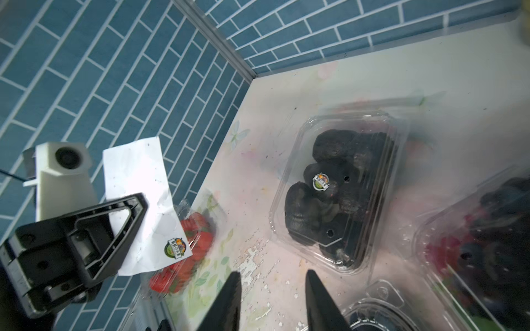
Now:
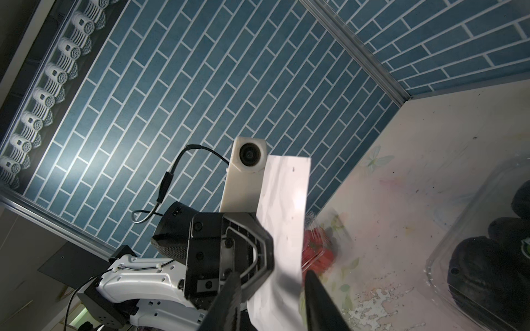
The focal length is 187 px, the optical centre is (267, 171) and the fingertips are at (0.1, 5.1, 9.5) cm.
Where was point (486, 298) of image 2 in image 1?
[302, 225]
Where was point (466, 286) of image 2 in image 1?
[292, 222]
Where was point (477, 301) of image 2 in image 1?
[298, 230]
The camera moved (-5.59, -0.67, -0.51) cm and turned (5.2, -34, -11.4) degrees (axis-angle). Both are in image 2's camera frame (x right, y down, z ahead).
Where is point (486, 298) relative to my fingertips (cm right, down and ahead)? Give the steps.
In image 1: (302, 225)
Lens distortion: small
With the camera's turn undone = (302, 225) rotated by (-5.2, 34, 11.4) degrees = (434, 290)
Parallax in x = 434 − 486 = -52 px
Pixels from centre = 434 − 267 = 167 px
Depth = (focal length × move right − pixels from centre × move ahead) ÷ parallax = (187 × (-5.59) − 167 × (-0.51)) ÷ (-52) = (-1045.33 − (-85.17)) ÷ (-52) = -960.16 ÷ (-52) = 18.5 cm
Right of the camera ≈ 21.9 cm
Down from the camera ≈ 11.7 cm
From the fingertips = (right, down, depth) − fingertips = (21.9, 11.7, 18.5) − (0.1, 5.1, 9.5) = (21.8, 6.6, 9.0) cm
Between the fingers? no
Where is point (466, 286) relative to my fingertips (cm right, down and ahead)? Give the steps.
In image 1: (292, 222)
Lens distortion: small
With the camera's turn undone = (292, 222) rotated by (-5.2, 34, 11.4) degrees = (417, 279)
Parallax in x = 417 − 466 = -49 px
Pixels from centre = 417 − 267 = 150 px
Depth = (focal length × move right − pixels from centre × move ahead) ÷ parallax = (187 × (-5.59) − 150 × (-0.51)) ÷ (-49) = (-1045.33 − (-76.5)) ÷ (-49) = -968.83 ÷ (-49) = 19.8 cm
Right of the camera ≈ 21.2 cm
Down from the camera ≈ 11.4 cm
From the fingertips = (right, down, depth) − fingertips = (21.2, 11.4, 19.8) − (0.1, 5.1, 9.5) = (21.1, 6.3, 10.3) cm
Between the fingers? no
